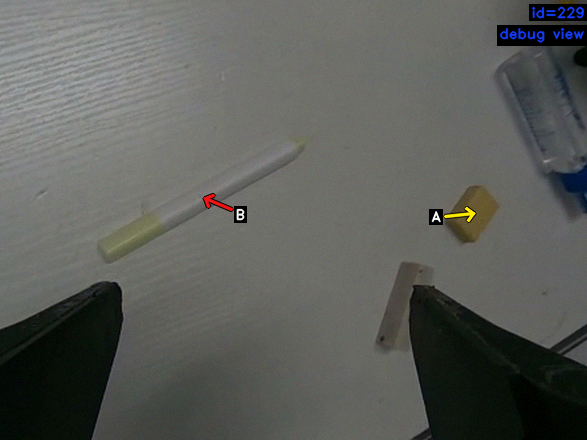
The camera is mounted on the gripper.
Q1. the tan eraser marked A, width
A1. 2.4 centimeters

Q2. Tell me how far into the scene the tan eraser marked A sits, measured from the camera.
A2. 34.2 centimeters

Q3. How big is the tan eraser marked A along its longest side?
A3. 3.7 centimeters

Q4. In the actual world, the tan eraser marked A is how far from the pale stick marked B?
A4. 17.9 centimeters

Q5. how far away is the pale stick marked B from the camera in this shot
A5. 27.6 centimeters

